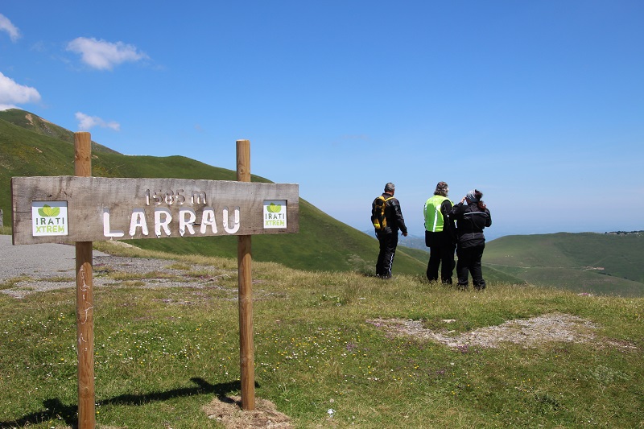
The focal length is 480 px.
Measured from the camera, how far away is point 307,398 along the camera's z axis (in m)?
6.80

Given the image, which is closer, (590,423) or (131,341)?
(590,423)

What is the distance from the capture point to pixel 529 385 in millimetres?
7234

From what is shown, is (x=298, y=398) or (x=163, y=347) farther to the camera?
(x=163, y=347)

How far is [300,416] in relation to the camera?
626cm

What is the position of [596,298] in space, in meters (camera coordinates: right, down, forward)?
(7.65, 2.33, 13.38)

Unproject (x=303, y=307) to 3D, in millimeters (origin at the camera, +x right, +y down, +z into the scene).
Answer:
(-490, 2397, 12445)

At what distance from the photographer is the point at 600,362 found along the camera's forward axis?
316 inches

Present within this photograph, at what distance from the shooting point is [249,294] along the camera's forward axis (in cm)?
659

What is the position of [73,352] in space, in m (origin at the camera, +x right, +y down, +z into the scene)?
(-4.19, 2.32, 8.12)

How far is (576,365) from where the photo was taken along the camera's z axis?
7.96 meters

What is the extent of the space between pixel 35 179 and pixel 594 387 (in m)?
8.00

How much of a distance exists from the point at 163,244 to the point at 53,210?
65.7m

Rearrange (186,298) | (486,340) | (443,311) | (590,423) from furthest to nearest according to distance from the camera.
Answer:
(186,298), (443,311), (486,340), (590,423)

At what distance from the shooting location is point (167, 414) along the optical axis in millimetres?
6062

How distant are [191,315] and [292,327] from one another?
2495 mm

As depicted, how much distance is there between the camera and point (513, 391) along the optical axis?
7.08m

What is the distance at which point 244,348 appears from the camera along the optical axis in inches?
255

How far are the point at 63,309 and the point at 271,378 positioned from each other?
19.8 feet

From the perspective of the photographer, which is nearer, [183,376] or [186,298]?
[183,376]

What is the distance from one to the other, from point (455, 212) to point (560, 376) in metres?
8.13

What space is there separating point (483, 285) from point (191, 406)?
11135 millimetres

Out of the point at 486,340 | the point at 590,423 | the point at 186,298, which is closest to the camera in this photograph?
the point at 590,423
